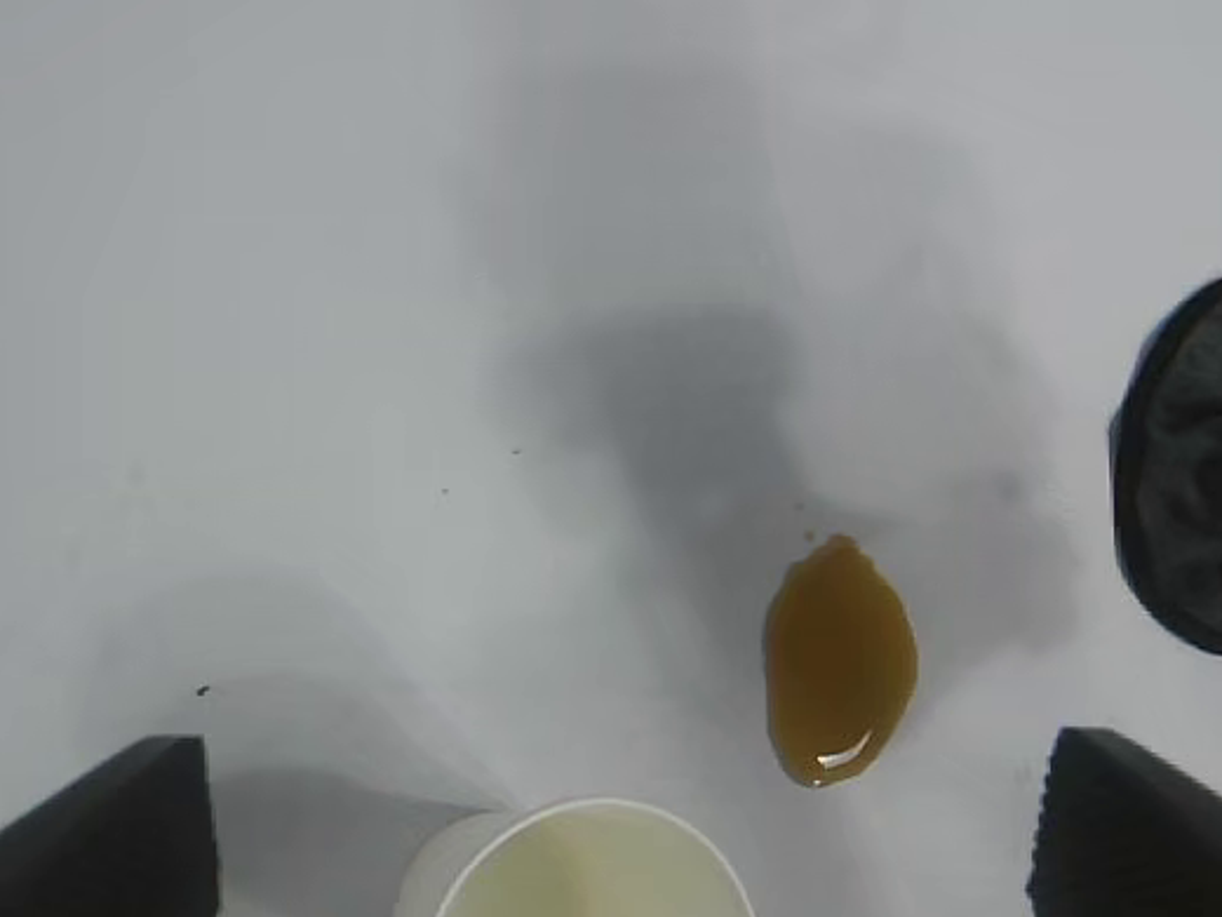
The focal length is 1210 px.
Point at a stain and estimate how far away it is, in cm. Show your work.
Location: (842, 647)
Endpoints: (834, 537), (848, 776)
Apparent span = √((848 − 834)² + (776 − 537)²) = 239 px
Physical span ≈ 7.1 cm
Depth = focal length × physical span / apparent span = 1210 × 7.1 / 239 = 35.9 cm
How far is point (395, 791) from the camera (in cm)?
30.6
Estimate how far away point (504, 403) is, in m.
0.332
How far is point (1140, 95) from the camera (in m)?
0.436
